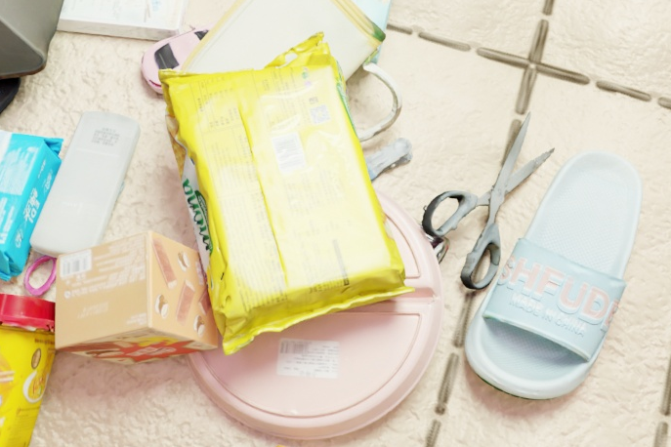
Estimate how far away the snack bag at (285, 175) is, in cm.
71.9
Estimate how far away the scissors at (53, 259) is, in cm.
80.1
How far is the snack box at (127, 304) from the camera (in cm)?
71.8
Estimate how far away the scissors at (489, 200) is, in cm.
78.9
